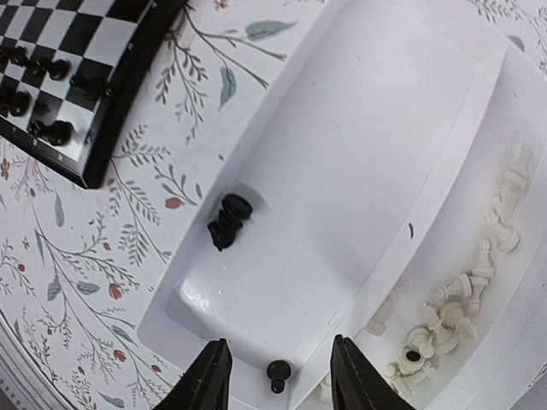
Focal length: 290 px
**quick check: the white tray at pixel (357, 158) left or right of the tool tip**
right

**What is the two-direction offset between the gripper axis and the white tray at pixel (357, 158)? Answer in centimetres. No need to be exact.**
right 5 and up 4

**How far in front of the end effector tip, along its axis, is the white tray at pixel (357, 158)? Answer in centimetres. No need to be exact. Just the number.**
9

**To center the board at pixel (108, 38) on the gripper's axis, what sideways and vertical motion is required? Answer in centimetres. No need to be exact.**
left 11 and up 12

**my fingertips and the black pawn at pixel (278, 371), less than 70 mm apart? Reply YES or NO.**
NO.

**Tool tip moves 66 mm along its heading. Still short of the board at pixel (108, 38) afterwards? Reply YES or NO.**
YES.

